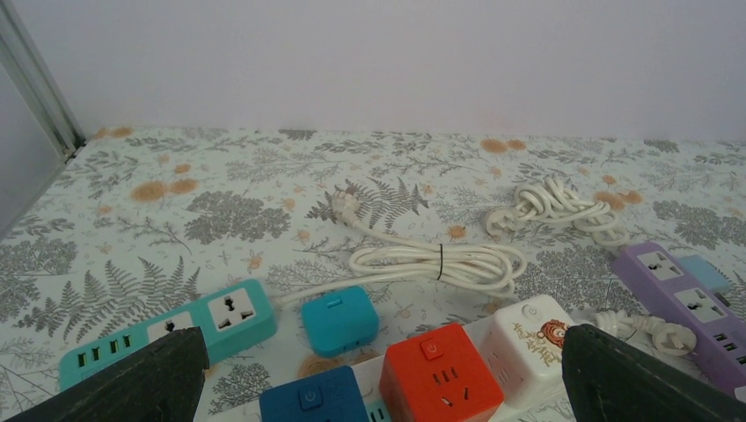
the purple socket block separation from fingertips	401 mm.
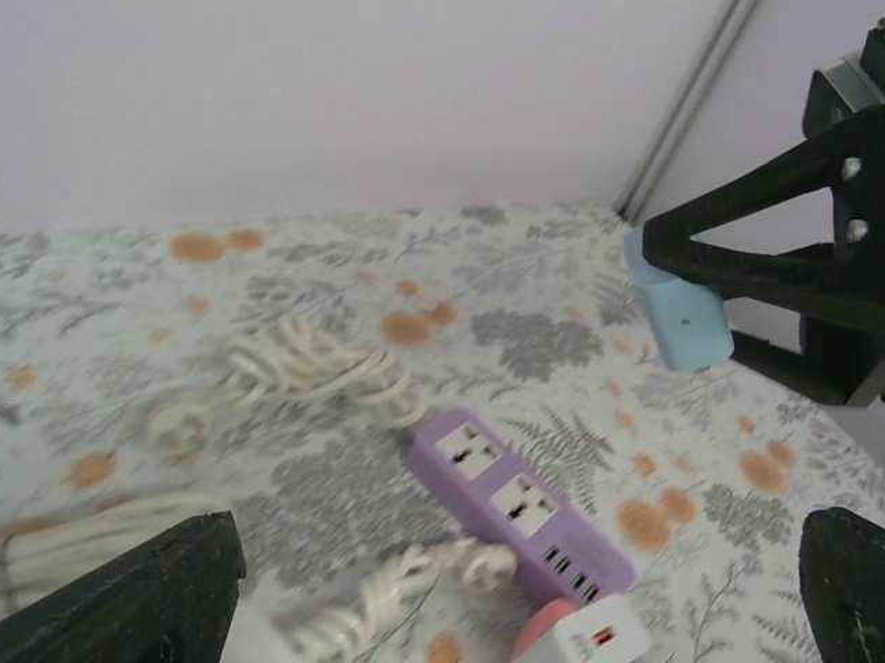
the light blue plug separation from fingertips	126 mm.
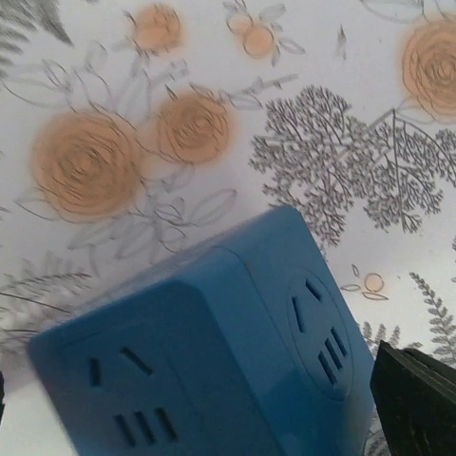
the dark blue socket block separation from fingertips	28 mm.
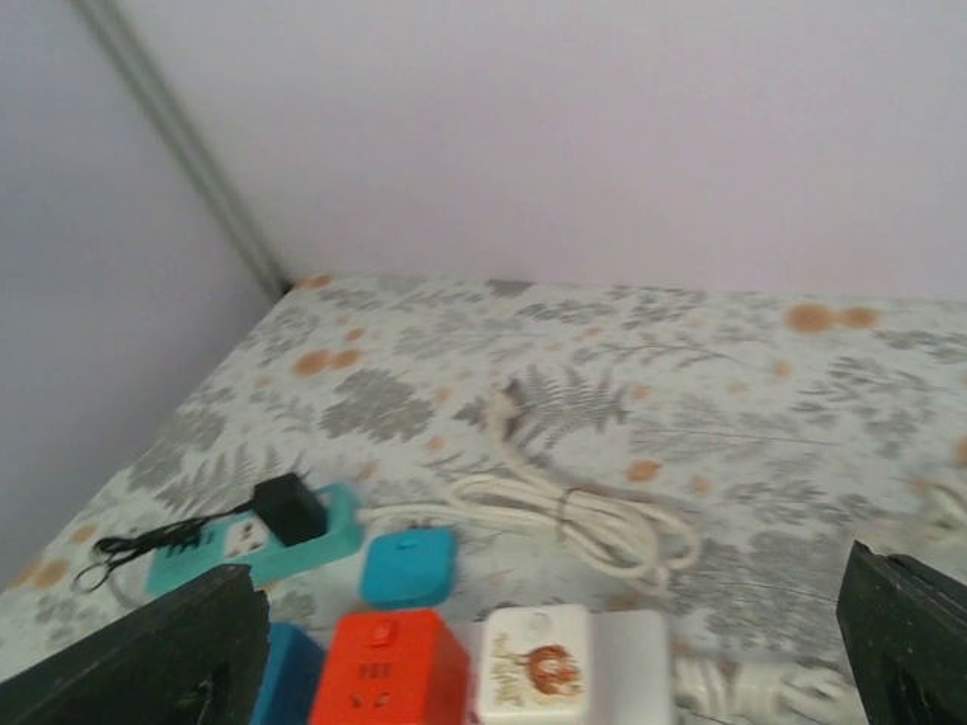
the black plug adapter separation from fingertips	411 mm.
